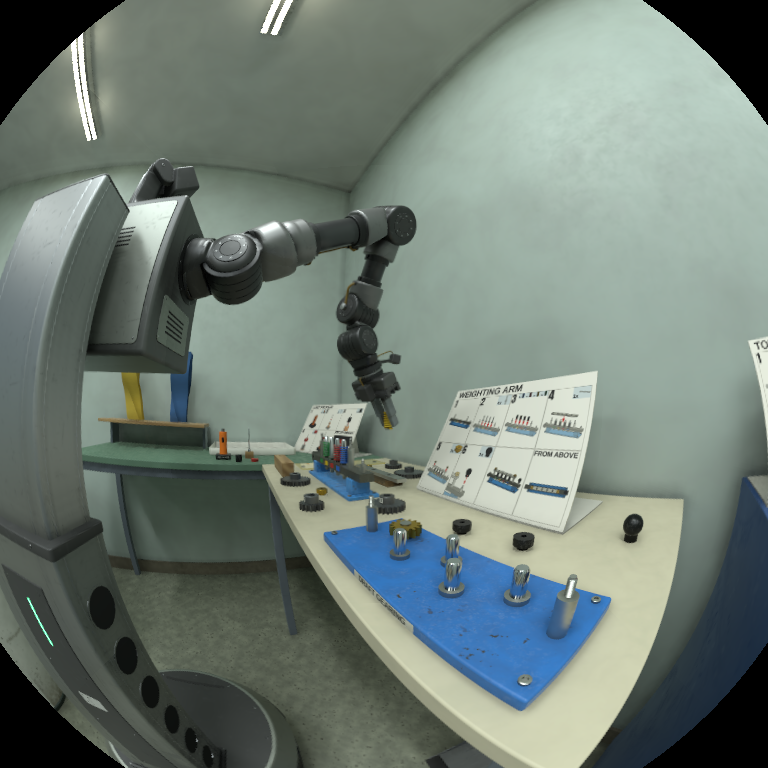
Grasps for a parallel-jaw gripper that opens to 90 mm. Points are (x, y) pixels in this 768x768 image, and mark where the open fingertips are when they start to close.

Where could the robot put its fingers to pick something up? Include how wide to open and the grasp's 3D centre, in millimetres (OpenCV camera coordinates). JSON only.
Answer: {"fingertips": [[498, 592], [537, 594]], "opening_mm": 38, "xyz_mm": [122, 191, 183]}

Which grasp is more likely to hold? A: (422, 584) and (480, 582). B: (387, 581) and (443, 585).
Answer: A

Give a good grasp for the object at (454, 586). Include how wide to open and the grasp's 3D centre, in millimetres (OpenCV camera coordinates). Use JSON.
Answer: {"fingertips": [[433, 585], [470, 586]], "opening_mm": 37, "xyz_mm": [66, 195, 215]}

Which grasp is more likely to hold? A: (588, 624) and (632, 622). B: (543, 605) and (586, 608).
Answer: B

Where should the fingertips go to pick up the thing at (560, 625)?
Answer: [[540, 605], [588, 611]]

